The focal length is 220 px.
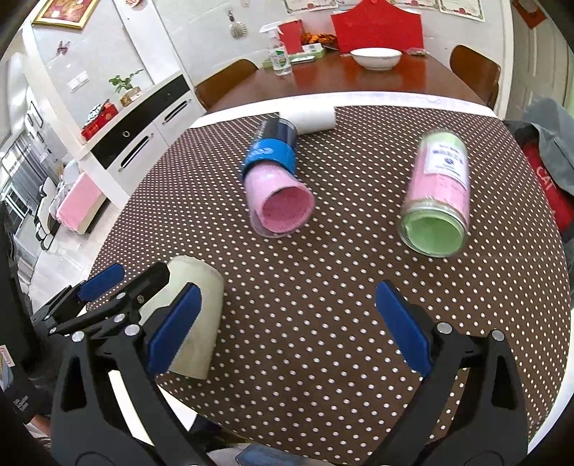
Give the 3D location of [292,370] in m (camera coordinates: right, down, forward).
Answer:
(0.003, 0.132, 0.163)

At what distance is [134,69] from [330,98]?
168.0cm

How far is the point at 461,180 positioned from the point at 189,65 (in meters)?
1.715

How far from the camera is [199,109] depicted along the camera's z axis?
4.680ft

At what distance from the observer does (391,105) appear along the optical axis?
1.222 ft

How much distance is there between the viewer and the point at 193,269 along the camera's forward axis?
7.39 inches

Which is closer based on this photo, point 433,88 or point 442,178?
point 442,178

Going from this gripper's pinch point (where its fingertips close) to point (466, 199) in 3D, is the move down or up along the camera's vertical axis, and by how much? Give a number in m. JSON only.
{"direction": "up", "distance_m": 0.056}

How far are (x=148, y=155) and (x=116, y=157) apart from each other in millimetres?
228

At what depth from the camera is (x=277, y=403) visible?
14.5cm

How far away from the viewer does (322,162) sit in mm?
318

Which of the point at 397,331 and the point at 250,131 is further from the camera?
the point at 250,131

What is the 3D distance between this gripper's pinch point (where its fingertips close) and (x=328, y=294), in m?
0.086

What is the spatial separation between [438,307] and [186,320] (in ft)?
0.657

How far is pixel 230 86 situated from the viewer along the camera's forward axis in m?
0.844

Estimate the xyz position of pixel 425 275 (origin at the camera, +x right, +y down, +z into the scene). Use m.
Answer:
(0.132, 0.052, 0.180)

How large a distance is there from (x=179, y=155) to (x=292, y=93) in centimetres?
33.8

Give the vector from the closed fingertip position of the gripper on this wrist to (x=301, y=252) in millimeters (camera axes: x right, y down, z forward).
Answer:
(12, -3, 107)

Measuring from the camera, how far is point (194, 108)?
1.391 metres

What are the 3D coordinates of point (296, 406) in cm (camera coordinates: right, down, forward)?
(0.7, 15.9, 14.0)

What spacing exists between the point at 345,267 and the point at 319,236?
0.047 m

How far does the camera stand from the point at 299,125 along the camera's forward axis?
1.096 feet

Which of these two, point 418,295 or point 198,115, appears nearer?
point 418,295

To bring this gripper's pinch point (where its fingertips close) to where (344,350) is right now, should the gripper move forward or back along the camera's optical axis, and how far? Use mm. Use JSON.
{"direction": "forward", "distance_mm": 34}

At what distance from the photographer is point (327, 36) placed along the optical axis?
2.630 ft

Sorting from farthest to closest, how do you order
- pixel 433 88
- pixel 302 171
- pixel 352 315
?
pixel 433 88 > pixel 302 171 > pixel 352 315

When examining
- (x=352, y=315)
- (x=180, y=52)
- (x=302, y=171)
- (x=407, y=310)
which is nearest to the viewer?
(x=407, y=310)
